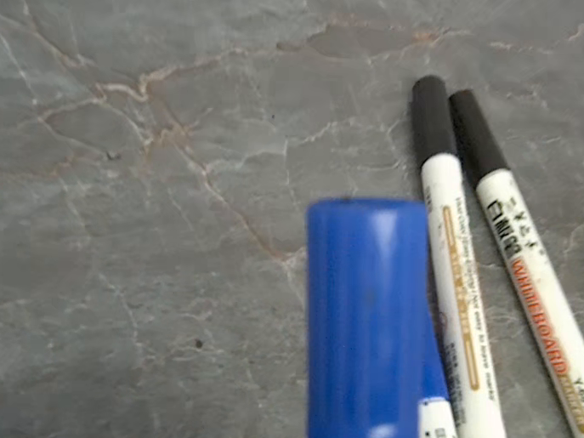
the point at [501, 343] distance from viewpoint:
7.3 in
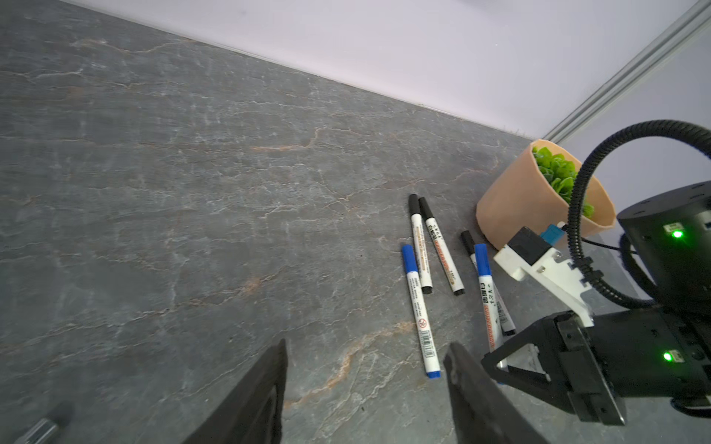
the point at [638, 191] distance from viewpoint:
21.4 in
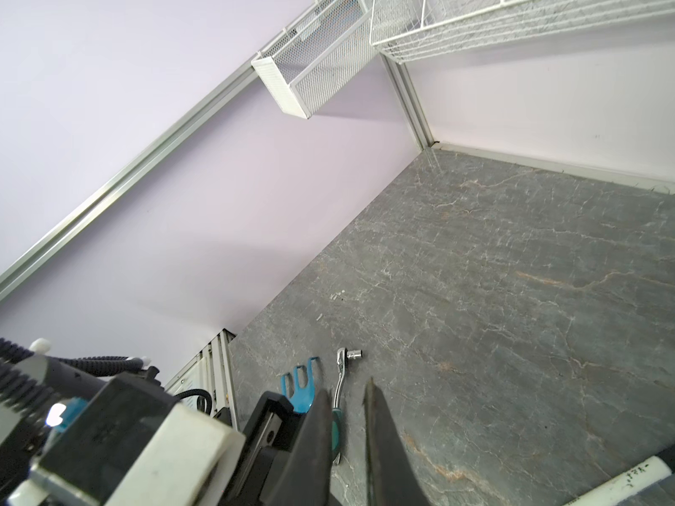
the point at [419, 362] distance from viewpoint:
16.4 in
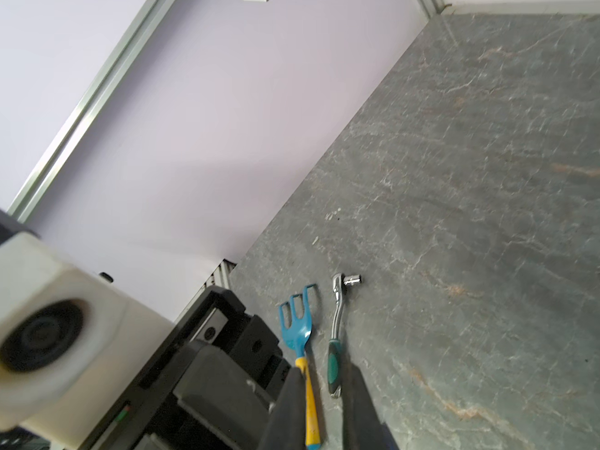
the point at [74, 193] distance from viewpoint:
23.8 in
